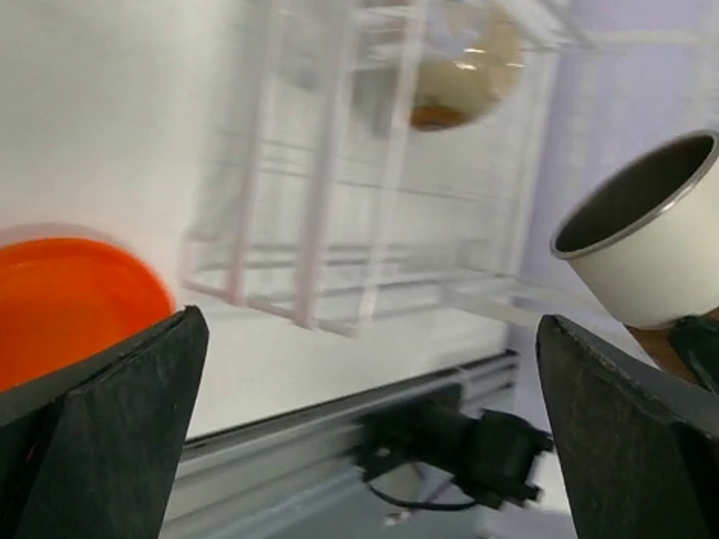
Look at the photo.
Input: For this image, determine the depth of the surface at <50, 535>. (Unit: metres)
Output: 0.088
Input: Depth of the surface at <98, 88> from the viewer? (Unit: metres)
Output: 0.309
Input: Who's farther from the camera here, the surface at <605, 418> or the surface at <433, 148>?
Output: surface at <433, 148>
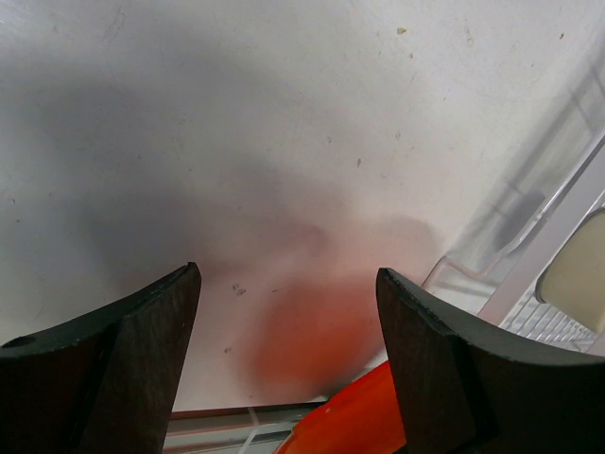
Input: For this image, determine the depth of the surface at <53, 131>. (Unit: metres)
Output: 0.109
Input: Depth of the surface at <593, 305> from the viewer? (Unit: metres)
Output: 0.221
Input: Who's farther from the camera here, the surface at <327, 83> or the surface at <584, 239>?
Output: surface at <584, 239>
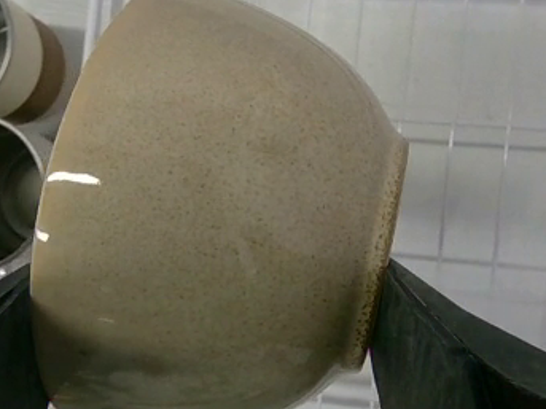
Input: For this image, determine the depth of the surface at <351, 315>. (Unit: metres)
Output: 0.127
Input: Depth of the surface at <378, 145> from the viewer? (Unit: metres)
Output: 0.128
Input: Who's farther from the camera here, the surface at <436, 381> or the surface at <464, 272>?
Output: surface at <464, 272>
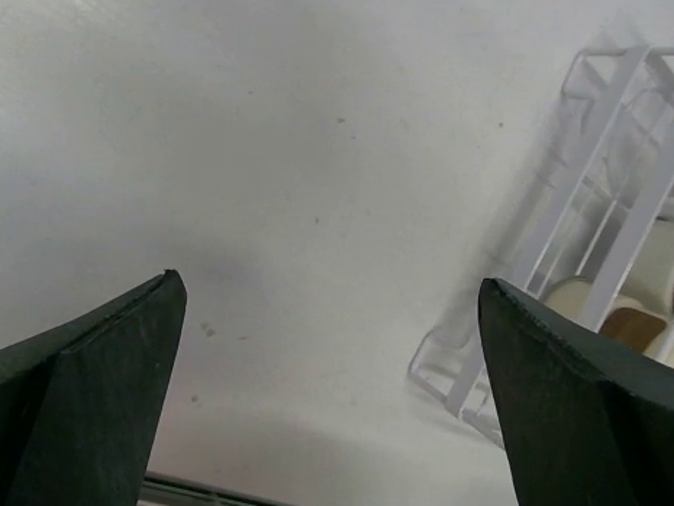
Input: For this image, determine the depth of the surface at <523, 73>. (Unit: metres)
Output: 0.363
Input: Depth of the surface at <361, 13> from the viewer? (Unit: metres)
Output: 0.298
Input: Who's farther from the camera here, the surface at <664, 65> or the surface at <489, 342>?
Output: surface at <664, 65>
